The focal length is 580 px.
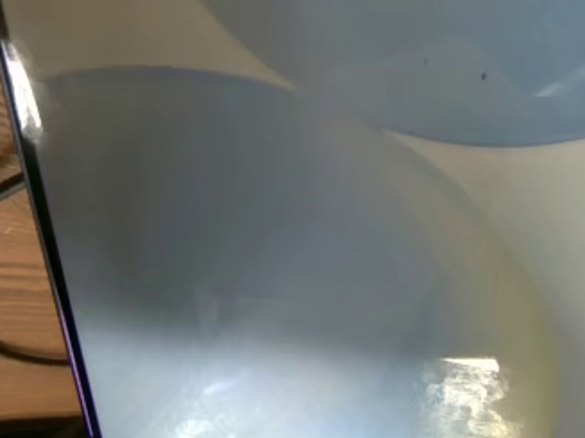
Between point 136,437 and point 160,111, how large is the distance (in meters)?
0.048

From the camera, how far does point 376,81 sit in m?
0.062

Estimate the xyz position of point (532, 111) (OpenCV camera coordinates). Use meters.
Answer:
(0.026, -0.011, 0.060)

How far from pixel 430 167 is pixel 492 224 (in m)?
0.010

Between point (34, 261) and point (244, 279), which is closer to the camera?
point (244, 279)

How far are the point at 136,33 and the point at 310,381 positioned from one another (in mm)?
48

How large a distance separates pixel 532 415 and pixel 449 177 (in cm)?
3.7

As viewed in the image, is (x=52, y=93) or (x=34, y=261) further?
(x=34, y=261)

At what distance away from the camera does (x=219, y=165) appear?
69mm

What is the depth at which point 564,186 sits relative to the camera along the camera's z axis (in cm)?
6.3

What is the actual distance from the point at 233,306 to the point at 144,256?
0.50 inches

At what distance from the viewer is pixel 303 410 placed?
8.1 centimetres

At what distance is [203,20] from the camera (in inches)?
2.47

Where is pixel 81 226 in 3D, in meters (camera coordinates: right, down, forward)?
(-0.025, 0.001, 0.074)

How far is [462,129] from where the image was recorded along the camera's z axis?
2.46 inches

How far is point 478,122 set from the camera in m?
0.062

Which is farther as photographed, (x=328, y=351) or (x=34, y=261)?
(x=34, y=261)

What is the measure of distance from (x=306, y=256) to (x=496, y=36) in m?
0.033

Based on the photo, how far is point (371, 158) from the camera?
0.066 metres

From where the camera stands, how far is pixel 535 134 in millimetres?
61

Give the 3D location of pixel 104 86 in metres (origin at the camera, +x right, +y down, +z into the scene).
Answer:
(-0.020, -0.014, 0.067)

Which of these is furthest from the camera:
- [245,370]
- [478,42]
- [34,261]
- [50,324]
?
[50,324]

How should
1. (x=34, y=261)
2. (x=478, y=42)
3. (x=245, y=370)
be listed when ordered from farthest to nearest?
(x=34, y=261) > (x=245, y=370) > (x=478, y=42)
